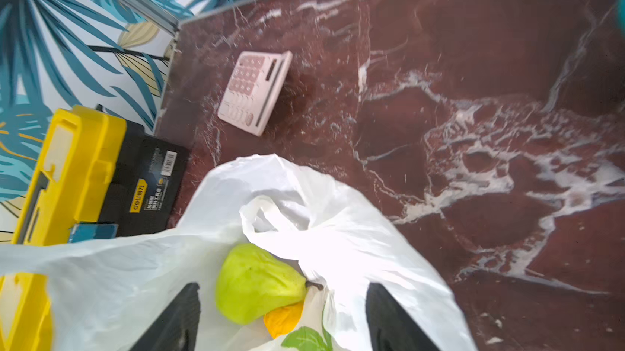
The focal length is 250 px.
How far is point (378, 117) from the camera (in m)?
0.305
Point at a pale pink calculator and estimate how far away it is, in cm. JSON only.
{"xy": [254, 92], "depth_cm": 39.2}
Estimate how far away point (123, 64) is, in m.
0.594
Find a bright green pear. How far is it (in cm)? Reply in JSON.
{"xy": [258, 283], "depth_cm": 21.1}
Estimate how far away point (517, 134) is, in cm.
23.2
